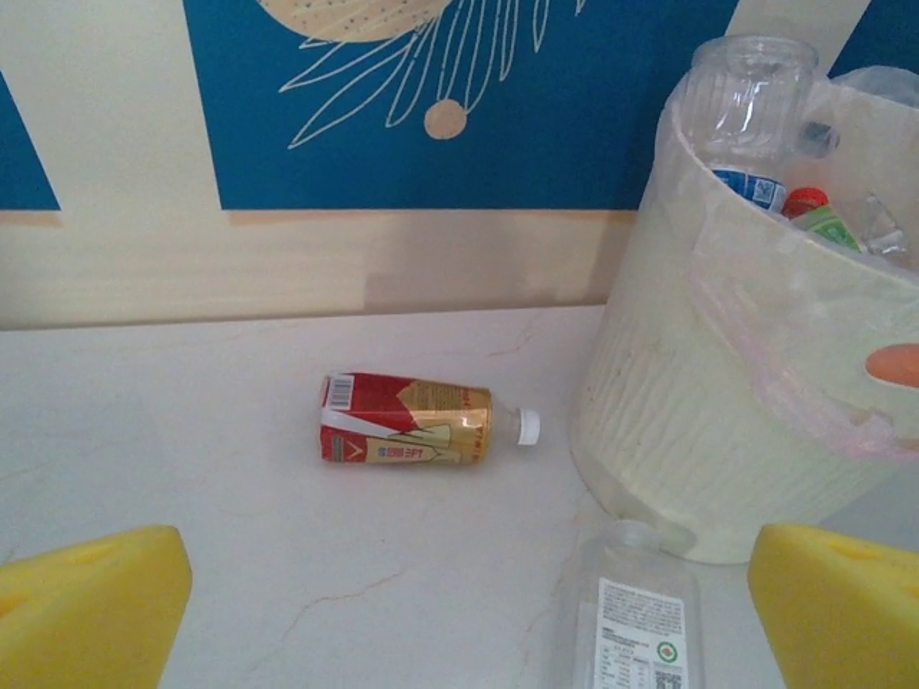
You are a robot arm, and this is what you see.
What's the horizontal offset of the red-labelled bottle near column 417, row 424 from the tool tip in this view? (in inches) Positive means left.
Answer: +1.5
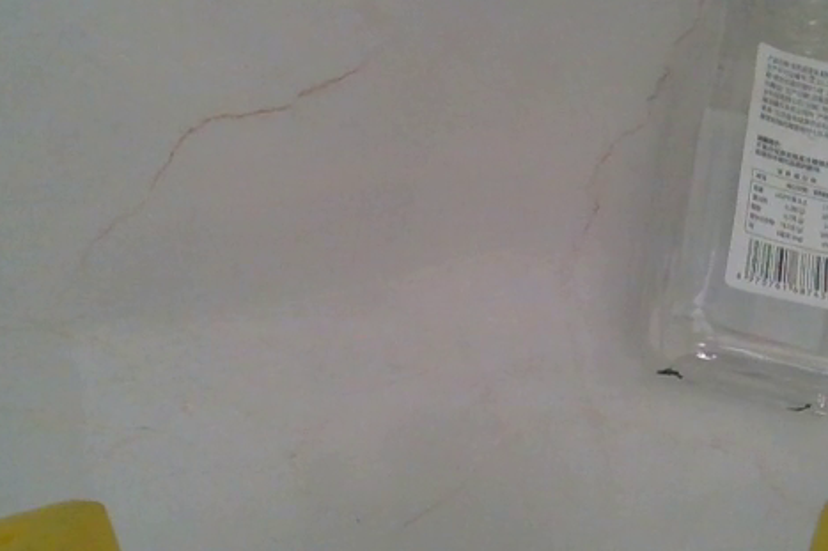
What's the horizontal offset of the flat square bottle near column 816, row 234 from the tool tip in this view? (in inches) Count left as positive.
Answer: -4.3
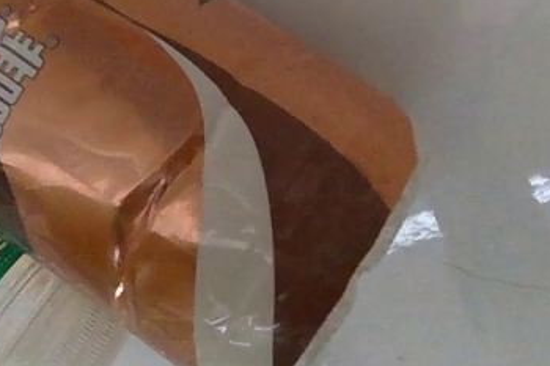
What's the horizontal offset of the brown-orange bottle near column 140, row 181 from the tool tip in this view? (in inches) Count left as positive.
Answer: +0.8
